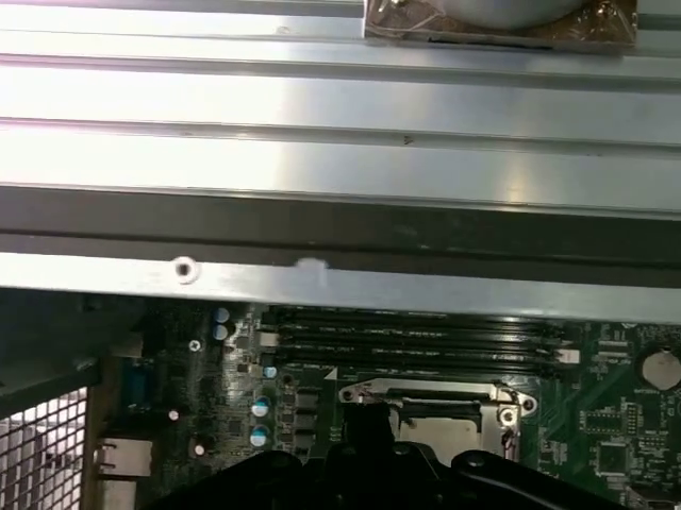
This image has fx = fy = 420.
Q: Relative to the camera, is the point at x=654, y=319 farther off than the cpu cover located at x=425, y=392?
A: No.
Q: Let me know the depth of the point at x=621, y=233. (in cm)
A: The depth is 7.4 centimetres.
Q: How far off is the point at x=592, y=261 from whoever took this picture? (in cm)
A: Close to 7.4 centimetres.
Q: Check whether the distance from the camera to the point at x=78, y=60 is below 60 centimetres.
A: Yes.
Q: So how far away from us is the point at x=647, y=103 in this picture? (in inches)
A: That's 9.8 inches.
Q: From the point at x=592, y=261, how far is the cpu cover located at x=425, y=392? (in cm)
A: My estimate is 16.0 centimetres.
